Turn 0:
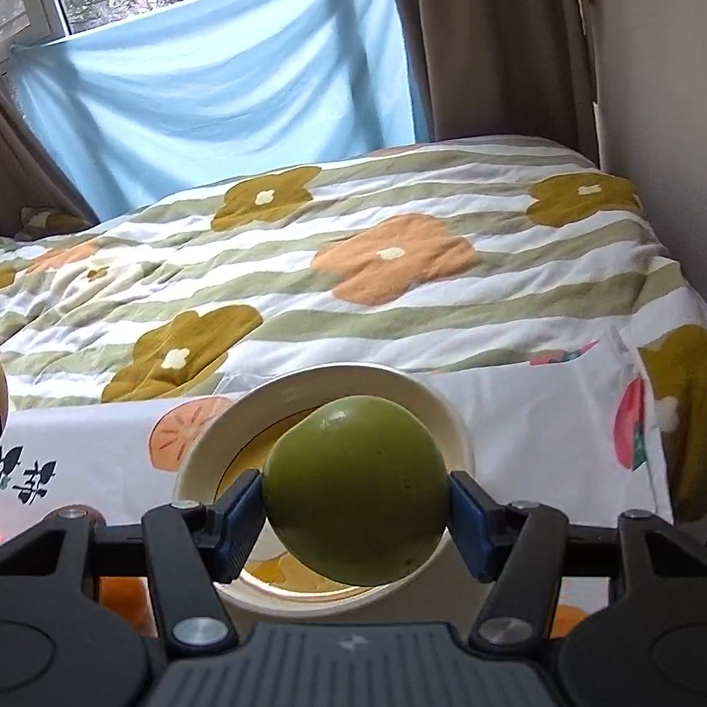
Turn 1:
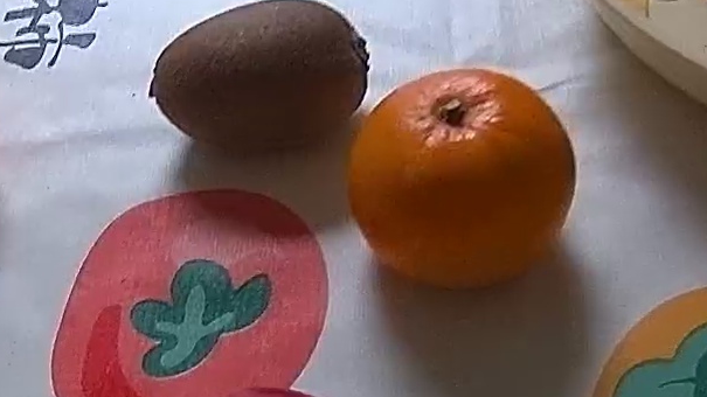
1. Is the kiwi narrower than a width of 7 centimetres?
yes
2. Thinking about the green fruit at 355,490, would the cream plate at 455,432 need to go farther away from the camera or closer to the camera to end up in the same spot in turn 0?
closer
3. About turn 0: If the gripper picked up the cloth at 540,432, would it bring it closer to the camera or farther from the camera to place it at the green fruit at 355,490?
closer
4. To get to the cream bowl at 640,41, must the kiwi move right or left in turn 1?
right
